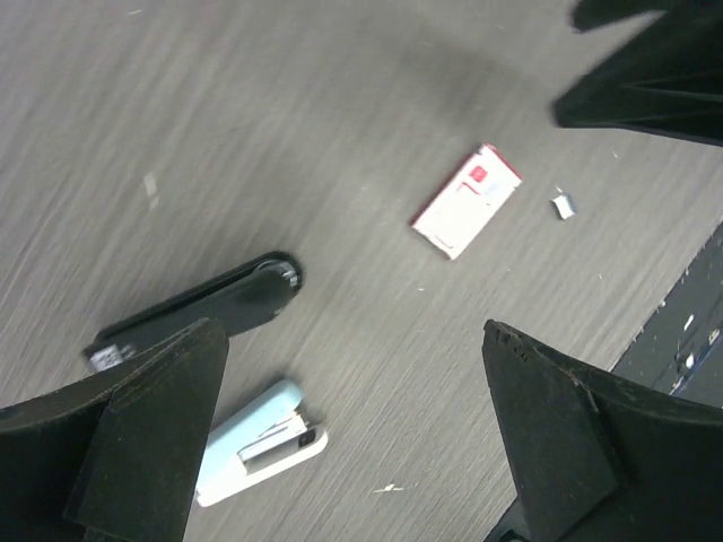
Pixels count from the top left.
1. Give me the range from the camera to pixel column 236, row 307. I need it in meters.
0.257 meters
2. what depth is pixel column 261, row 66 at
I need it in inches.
11.6 inches
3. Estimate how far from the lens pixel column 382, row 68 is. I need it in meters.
0.302 meters
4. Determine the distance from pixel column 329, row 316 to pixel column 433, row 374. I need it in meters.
0.094 meters
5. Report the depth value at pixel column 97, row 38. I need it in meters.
0.282 meters
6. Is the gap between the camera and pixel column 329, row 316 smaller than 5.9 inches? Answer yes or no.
No
